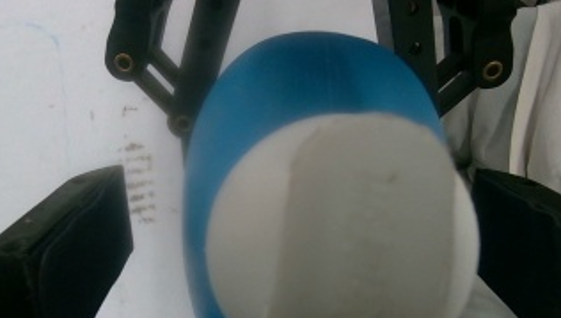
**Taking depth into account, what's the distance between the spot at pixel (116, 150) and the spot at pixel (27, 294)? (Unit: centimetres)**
29.3

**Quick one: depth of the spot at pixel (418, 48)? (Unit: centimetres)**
9.0

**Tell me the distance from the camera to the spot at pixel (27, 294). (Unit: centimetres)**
6.5

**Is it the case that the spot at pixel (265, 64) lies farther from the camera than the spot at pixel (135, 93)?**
no

